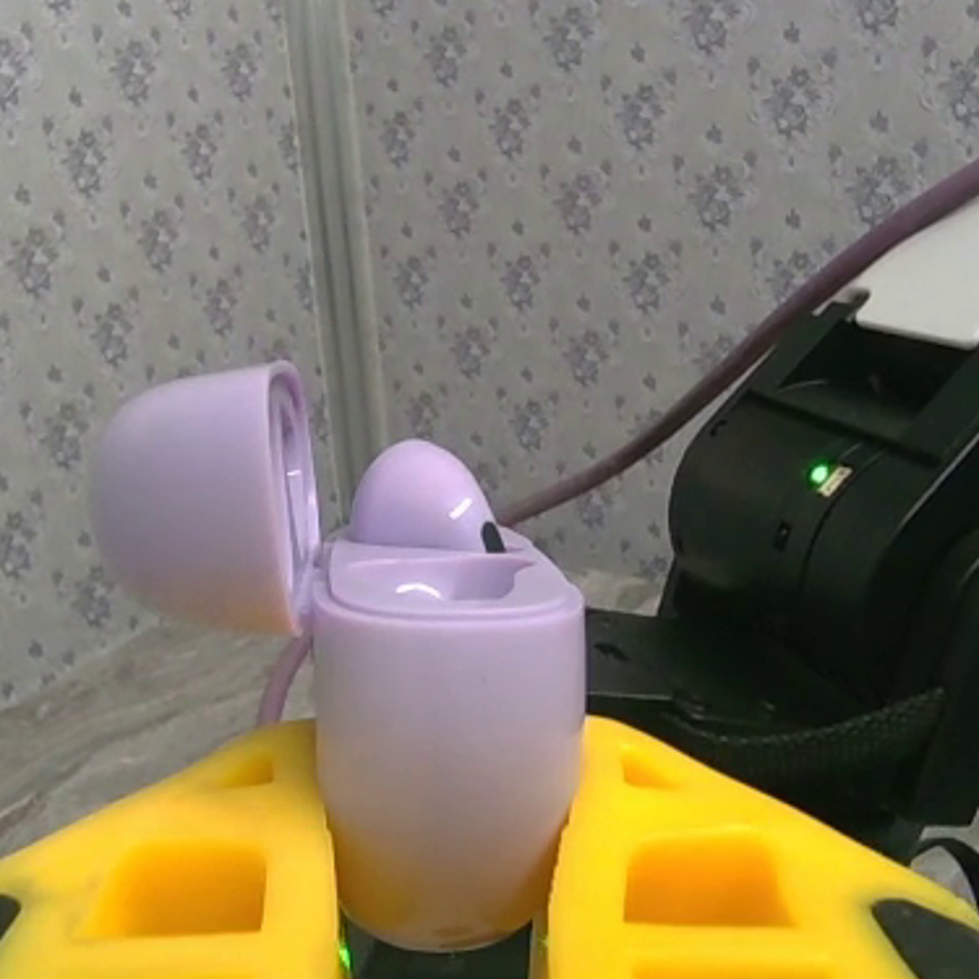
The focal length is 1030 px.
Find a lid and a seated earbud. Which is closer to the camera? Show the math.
Lid: pixel (207, 497), depth: about 7.3 cm
Seated earbud: pixel (421, 497), depth: about 9.5 cm
Comparison: 7.3 < 9.5
Closer to the camera: lid
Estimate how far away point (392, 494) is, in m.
0.096
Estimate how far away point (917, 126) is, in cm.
68.7
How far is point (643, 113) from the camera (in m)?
0.792
